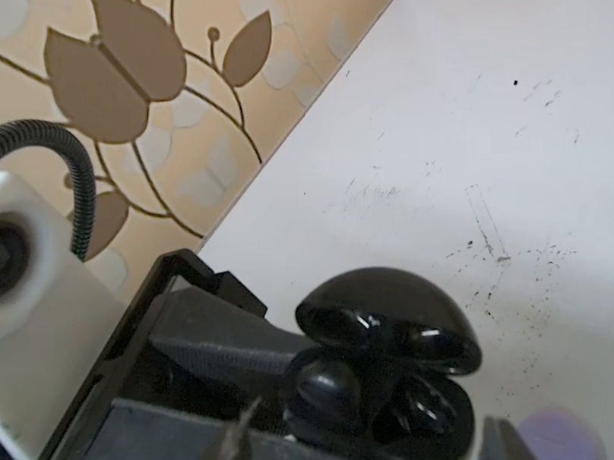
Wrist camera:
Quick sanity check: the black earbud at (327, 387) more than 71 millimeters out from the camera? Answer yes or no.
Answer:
Yes
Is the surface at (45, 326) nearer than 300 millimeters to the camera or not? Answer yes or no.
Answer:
Yes
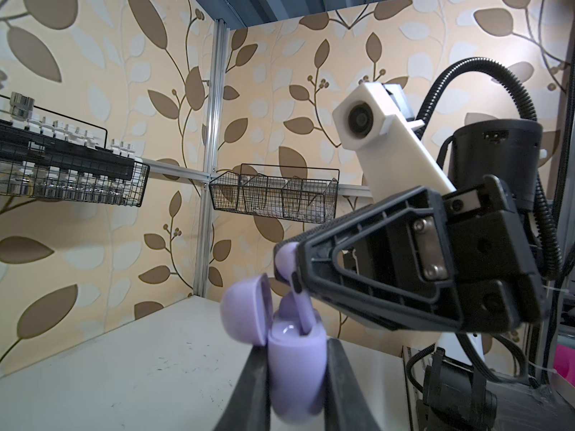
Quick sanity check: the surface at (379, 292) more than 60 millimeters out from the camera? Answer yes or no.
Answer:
Yes
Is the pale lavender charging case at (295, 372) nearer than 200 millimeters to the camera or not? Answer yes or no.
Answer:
Yes
